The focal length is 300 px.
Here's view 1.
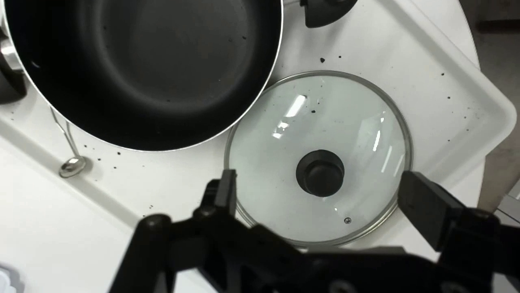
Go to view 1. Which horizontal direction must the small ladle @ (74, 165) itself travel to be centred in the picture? Right
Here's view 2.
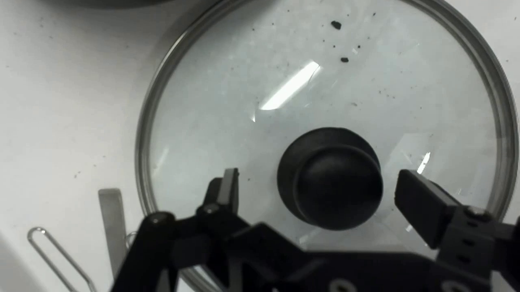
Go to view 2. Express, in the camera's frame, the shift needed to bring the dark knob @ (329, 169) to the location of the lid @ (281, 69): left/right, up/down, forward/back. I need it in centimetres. Left: 2.5 centimetres, up: 6.6 centimetres, forward: 3.8 centimetres
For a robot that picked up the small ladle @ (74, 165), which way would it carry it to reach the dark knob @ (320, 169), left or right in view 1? Right
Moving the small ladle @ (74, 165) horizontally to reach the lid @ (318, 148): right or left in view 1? Right
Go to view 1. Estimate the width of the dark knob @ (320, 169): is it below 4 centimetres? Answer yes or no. No
